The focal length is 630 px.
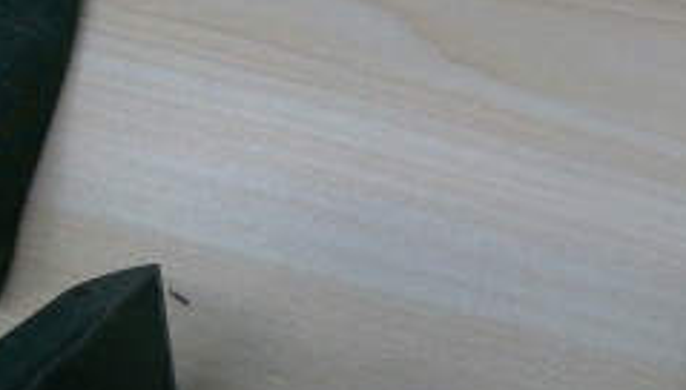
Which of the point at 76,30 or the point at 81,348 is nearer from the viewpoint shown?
the point at 81,348

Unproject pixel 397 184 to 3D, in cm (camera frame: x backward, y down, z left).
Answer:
(-12.1, -0.2, -1.1)

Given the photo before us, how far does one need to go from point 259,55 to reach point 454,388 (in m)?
0.08

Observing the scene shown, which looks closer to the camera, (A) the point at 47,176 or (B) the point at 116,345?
(B) the point at 116,345

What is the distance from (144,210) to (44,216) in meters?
0.02

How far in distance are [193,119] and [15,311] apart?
1.94 inches

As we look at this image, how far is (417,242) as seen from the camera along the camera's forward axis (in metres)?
0.11

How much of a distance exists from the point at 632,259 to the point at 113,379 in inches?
3.39

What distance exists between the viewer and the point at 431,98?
131mm

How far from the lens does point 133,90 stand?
0.14m

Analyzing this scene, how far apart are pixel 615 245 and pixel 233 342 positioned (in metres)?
0.07

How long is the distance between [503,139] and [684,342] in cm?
5.1

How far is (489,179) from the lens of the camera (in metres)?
0.12

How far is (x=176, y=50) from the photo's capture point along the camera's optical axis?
14.6 cm

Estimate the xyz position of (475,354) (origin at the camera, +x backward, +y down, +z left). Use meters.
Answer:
(-0.102, 0.027, -0.022)

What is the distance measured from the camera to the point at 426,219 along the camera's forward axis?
11.6 cm

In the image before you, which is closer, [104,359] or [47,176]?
[104,359]

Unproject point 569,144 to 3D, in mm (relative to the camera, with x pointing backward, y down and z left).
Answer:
(-121, -10, -45)

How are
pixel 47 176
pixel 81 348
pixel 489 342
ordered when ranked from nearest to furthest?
pixel 81 348 < pixel 489 342 < pixel 47 176

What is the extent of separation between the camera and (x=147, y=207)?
0.12 meters

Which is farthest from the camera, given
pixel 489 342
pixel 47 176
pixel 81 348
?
pixel 47 176

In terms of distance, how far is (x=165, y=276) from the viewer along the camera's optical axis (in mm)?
117

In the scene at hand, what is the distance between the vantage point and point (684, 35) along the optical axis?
13.2 centimetres
